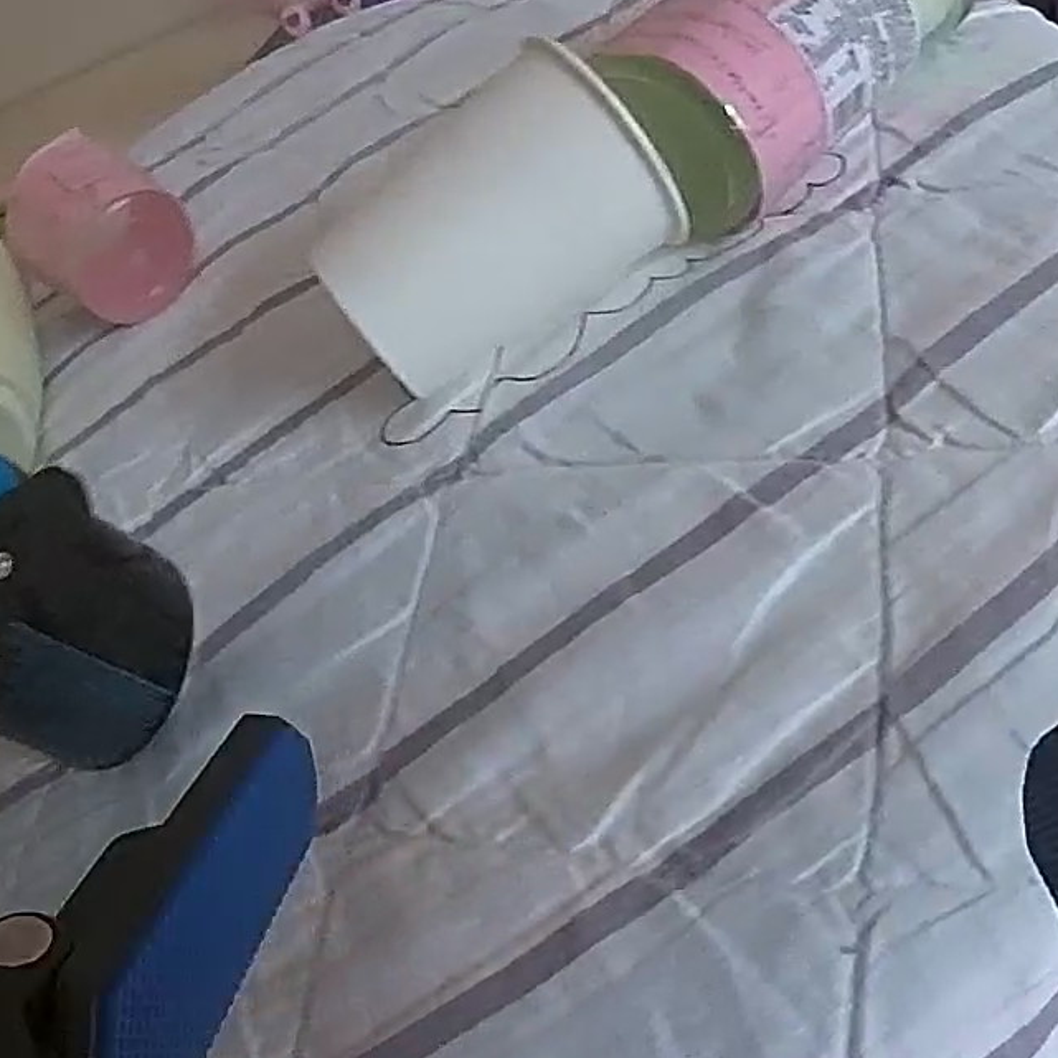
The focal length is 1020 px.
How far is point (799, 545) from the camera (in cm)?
21.5
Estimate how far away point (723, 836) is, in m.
0.177
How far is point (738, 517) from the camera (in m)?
0.224
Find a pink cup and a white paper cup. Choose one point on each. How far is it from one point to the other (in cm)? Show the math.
Pink cup: at (89, 221), depth ≈ 32.8 cm
White paper cup: at (530, 198), depth ≈ 25.0 cm
Gap across the image ≈ 18.0 cm
Depth gap = 32.8 − 25.0 = 7.8 cm
Total distance = √(gap across the image² + depth gap²) = √(18.0² + 7.8²) = 19.6 cm
